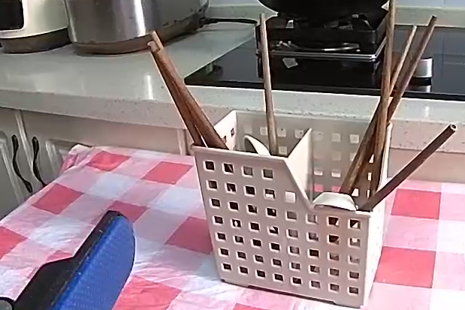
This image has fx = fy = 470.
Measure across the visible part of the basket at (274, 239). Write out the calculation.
True size: about 16.0 cm
Edge pixels: (281, 291), (293, 116)
Size in the image = sqrt((293 - 281)^2 + (291 - 116)^2) = 175 px
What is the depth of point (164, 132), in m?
0.672
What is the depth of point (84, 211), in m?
0.532
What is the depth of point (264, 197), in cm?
35.9
